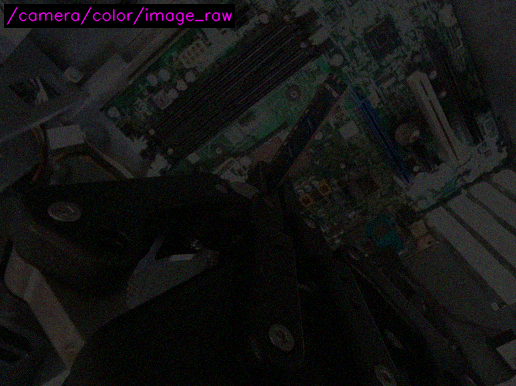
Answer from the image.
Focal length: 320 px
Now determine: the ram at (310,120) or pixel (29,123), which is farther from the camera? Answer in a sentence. The farther one is pixel (29,123).
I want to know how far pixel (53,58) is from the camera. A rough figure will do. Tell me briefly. 239 mm or so.
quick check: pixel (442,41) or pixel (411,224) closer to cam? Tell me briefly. pixel (442,41)
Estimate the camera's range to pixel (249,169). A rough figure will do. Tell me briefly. Depth: 270 mm.
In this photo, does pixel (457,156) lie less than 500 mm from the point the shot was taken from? yes
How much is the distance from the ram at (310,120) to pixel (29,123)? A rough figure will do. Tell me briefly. Just about 151 mm.
